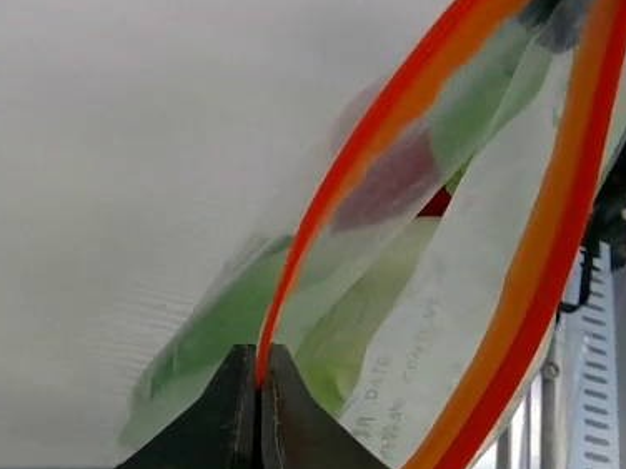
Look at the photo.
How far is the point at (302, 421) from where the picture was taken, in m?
0.097 m.
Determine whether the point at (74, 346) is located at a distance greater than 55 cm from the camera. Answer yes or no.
No.
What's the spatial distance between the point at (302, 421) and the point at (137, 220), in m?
0.323 m.
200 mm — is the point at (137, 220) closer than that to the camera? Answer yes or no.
No.
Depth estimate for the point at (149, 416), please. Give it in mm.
349 mm.
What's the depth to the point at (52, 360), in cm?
34.7 cm.
